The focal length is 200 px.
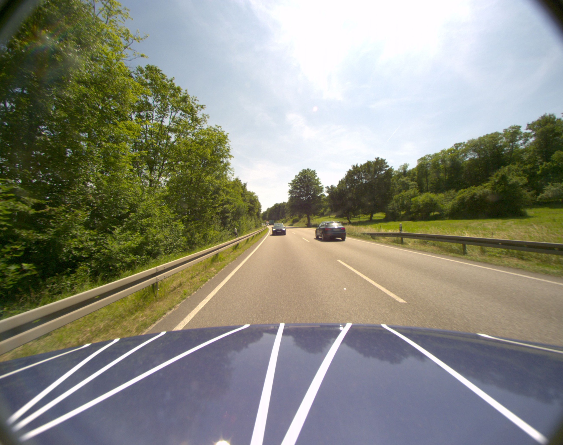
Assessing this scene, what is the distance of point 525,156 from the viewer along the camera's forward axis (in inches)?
2626

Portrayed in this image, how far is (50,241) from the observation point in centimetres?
470

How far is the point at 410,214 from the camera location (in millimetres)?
47383

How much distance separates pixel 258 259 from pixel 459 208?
47216 mm

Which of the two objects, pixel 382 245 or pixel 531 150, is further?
pixel 531 150

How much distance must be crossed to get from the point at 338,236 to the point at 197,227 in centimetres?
1032

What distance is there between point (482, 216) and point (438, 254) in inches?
1570

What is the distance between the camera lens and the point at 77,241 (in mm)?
5765

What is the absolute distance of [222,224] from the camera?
73.7 ft

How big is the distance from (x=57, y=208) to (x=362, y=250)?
11945mm

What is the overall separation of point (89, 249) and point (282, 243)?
11.8m

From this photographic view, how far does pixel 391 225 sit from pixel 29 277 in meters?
44.1

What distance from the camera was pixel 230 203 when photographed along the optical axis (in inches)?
915

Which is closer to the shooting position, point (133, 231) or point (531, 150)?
point (133, 231)

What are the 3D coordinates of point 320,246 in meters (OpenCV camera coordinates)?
(2.52, 1.45, 13.20)

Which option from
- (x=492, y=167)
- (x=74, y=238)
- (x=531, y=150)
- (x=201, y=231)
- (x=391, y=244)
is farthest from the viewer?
(x=492, y=167)

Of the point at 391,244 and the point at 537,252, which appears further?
the point at 391,244

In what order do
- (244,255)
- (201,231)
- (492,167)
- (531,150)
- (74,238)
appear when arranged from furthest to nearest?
1. (492,167)
2. (531,150)
3. (201,231)
4. (244,255)
5. (74,238)

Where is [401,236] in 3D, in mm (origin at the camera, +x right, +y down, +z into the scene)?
(7100, 727, 11786)

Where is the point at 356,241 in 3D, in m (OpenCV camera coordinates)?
(4.81, 1.09, 12.87)

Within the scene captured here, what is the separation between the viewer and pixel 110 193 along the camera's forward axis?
714cm

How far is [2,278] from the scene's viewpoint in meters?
3.80

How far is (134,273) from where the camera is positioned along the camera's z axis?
22.4ft
